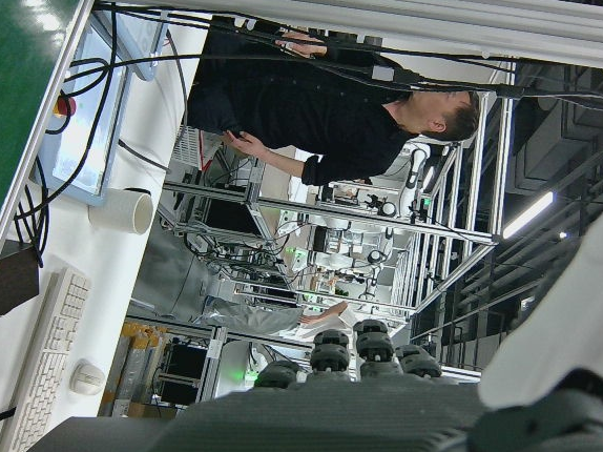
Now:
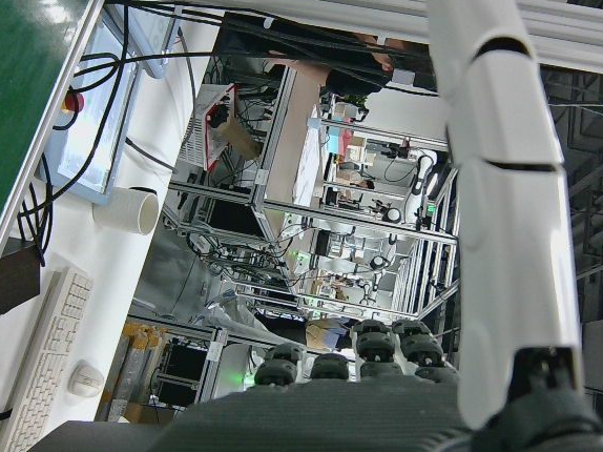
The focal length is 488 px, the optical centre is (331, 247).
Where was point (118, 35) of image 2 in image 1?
[107, 39]
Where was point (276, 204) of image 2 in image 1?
[272, 202]
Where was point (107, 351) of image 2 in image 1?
[107, 350]
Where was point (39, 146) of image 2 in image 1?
[33, 150]
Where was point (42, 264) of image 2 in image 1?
[40, 265]
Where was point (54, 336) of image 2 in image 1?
[54, 336]
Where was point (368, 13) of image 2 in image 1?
[346, 12]
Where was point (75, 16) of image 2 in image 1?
[64, 22]
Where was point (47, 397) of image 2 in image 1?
[50, 396]
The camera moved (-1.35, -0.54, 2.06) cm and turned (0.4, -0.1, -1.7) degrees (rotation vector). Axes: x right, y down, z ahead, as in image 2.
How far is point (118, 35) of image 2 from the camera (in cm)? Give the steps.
Match in image 1: (107, 39)
Lens distortion: small
Corrected for the turn = (107, 39) rotated by (-0.4, 0.1, 1.7) degrees = (115, 37)
Parallax in x = 115 - 118 = -3 px, too small to triangulate
Depth ≈ 81.0 cm
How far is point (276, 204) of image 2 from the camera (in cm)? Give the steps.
Match in image 1: (272, 202)
Lens distortion: small
Corrected for the turn = (272, 202) rotated by (-0.4, 0.1, 1.7) degrees = (274, 204)
Parallax in x = 274 - 276 = -2 px, too small to triangulate
Depth ≈ 235.6 cm
